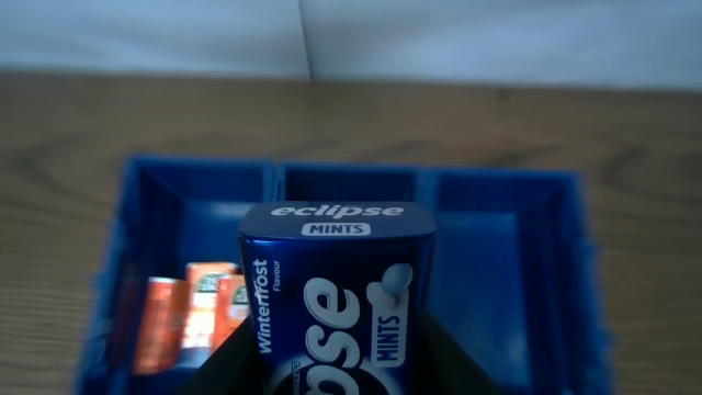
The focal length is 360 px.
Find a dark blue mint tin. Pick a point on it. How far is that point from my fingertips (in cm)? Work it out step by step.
Where the fingertips would meet: pixel (350, 311), depth ≈ 9.9 cm
Dark blue mint tin: pixel (335, 291), depth ≈ 6.3 cm
Forward = object depth − fingertip depth = 6.3 − 9.9 = -3.6 cm
Right of the fingertips ≈ -0.3 cm
Down from the fingertips ≈ -1.5 cm
Total distance = √(forward² + right² + down²) = √((-3.6)² + (-0.3)² + (-1.5)²) = 3.9 cm
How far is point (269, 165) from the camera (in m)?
0.245
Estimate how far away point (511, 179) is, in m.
0.246
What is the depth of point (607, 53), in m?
0.281
